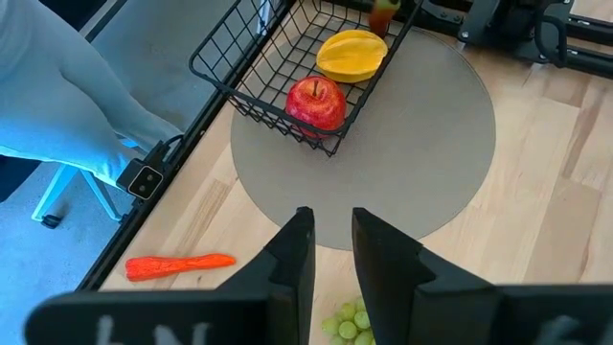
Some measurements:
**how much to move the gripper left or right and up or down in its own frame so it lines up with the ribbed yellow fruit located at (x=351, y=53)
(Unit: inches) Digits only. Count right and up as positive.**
[2.1, 2.4]

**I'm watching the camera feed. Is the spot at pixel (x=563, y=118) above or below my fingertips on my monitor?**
above

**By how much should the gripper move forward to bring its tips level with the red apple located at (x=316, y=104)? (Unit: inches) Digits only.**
11.9

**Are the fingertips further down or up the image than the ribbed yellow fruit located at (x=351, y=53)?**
down

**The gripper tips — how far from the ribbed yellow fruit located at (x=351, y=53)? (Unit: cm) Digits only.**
38.2

